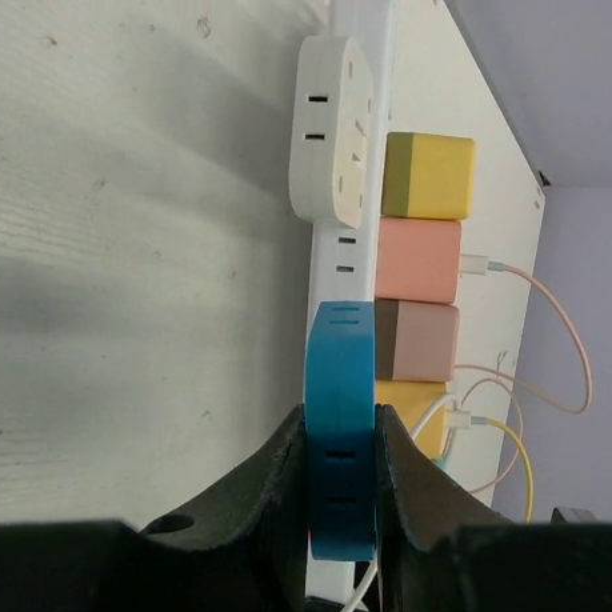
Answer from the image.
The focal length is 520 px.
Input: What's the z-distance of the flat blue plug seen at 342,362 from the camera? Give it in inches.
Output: Looking through the camera, the flat blue plug seen at 342,362 is about 4.8 inches away.
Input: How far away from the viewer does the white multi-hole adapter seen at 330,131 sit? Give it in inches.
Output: The depth of the white multi-hole adapter seen at 330,131 is 7.1 inches.
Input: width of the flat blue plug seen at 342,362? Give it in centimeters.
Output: For the flat blue plug seen at 342,362, the width is 1.6 centimeters.
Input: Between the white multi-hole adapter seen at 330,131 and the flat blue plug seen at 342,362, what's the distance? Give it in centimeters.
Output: The flat blue plug seen at 342,362 lies at a distance from the white multi-hole adapter seen at 330,131 of about 9.7 centimeters.
